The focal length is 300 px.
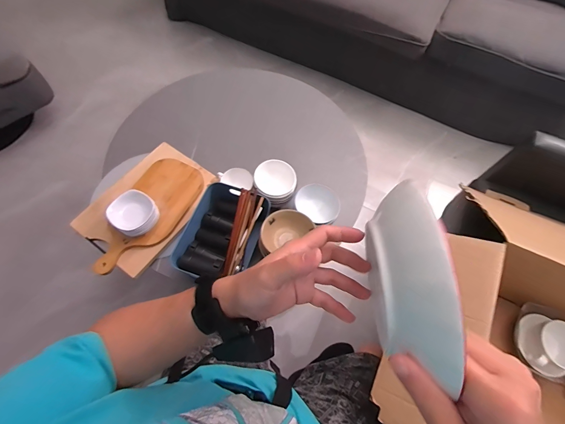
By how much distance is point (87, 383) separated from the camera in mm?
276

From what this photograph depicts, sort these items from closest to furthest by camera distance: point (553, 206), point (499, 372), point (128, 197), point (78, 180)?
point (499, 372) → point (128, 197) → point (553, 206) → point (78, 180)

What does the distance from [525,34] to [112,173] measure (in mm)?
1770

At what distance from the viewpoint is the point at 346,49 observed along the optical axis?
5.661ft

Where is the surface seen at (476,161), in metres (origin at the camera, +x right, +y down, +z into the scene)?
(0.979, -0.254, 1.492)

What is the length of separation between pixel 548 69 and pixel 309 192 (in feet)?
4.018

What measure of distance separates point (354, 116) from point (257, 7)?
2.969 feet

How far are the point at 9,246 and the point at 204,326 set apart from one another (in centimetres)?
144.6

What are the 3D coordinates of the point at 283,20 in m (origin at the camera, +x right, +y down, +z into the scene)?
(0.008, -1.161, 1.798)

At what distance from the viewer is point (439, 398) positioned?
0.618ft

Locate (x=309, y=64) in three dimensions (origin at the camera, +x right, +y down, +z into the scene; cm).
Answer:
(17.3, -94.6, 190.1)

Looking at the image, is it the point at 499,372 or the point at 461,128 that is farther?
the point at 461,128

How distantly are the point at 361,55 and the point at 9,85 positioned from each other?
1.642 meters

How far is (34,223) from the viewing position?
1318 mm

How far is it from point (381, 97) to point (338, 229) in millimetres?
1678

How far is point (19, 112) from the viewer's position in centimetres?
125.4

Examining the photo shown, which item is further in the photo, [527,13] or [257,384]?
[527,13]

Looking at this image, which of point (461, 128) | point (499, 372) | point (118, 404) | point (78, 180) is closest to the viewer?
point (499, 372)

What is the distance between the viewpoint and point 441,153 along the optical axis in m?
1.535

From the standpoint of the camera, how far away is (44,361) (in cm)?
27.2

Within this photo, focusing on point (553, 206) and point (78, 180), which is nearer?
point (553, 206)

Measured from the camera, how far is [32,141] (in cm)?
138.1

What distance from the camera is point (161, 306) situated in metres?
0.325
